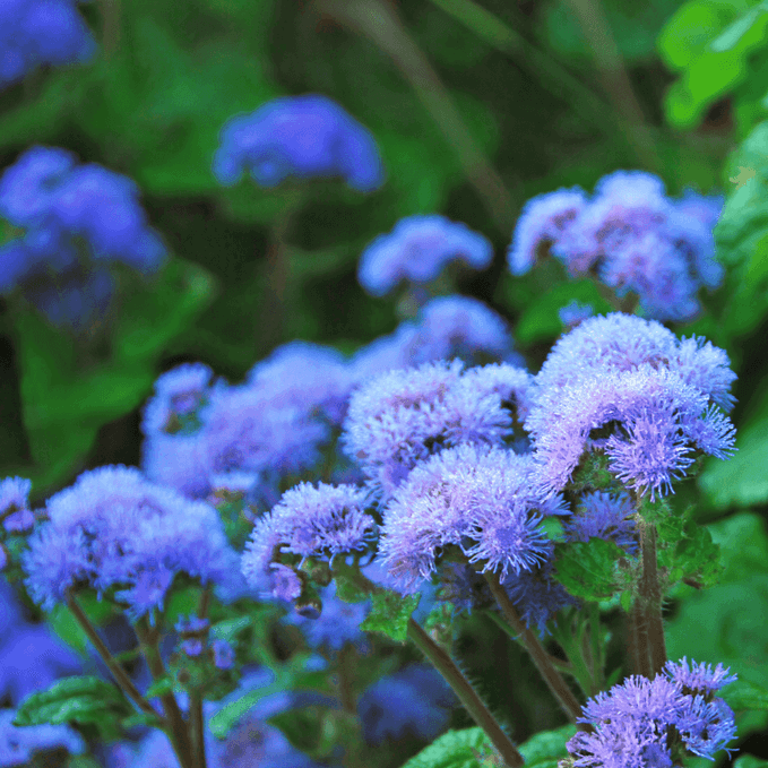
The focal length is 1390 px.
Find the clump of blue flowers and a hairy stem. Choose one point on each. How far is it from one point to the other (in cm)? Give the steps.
Clump of blue flowers: pixel (124, 542), depth ~ 29.9 cm
Hairy stem: pixel (187, 751), depth ~ 31.1 cm
Difference in the image plane ~ 4.9 cm
Depth difference = 31.1 - 29.9 = 1.2 cm
Straight-line distance = sqrt(difference in the image plane**2 + depth difference**2) = sqrt(4.9**2 + 1.2**2) = 5.0 cm
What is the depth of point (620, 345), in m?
0.261
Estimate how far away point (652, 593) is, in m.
0.257
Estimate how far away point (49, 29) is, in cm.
57.0
